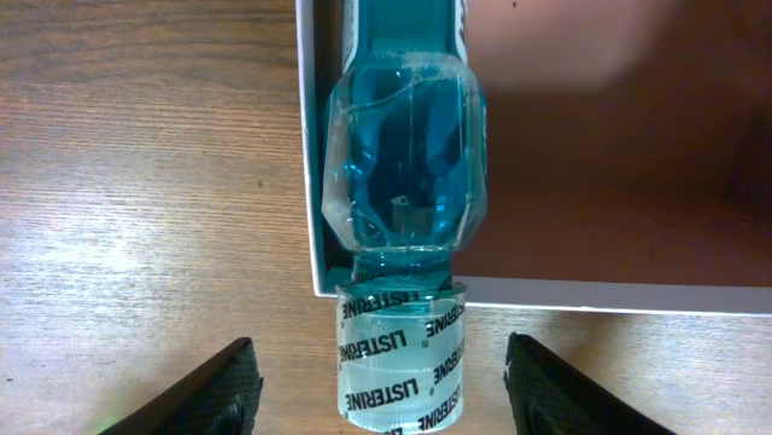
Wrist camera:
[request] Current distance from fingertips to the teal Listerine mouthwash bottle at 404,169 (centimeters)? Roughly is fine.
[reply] 5
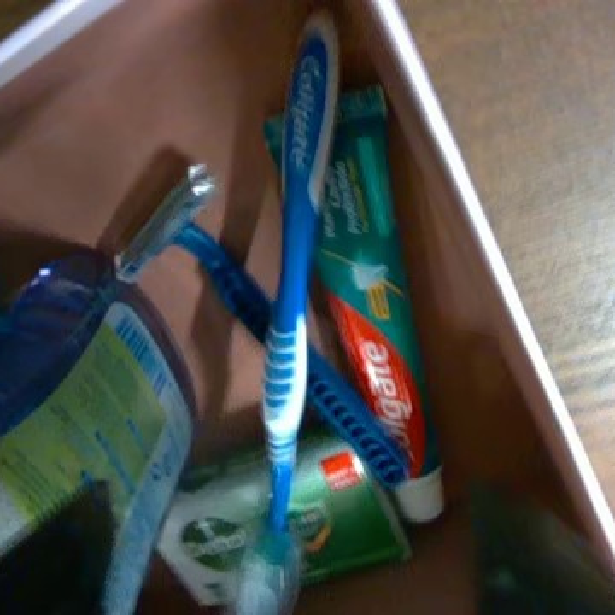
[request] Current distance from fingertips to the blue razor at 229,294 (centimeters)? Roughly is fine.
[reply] 9
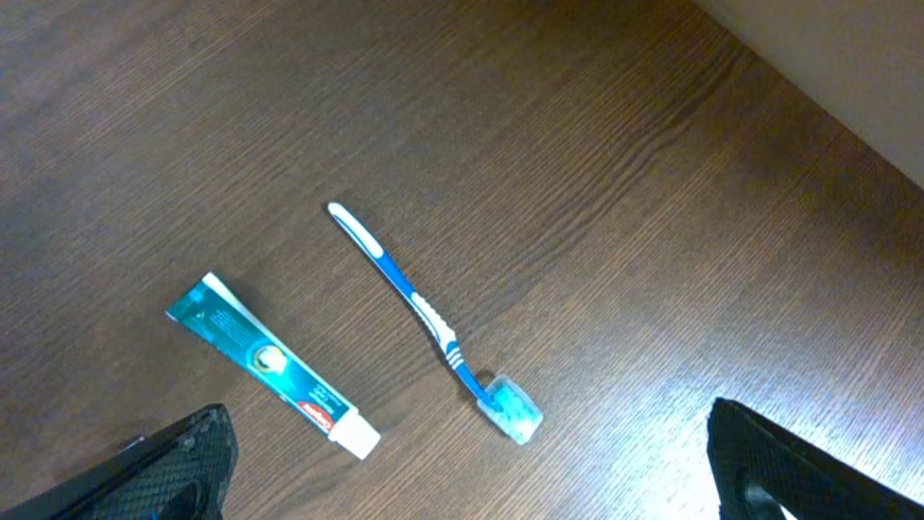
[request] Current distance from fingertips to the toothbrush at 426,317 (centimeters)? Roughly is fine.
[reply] 19
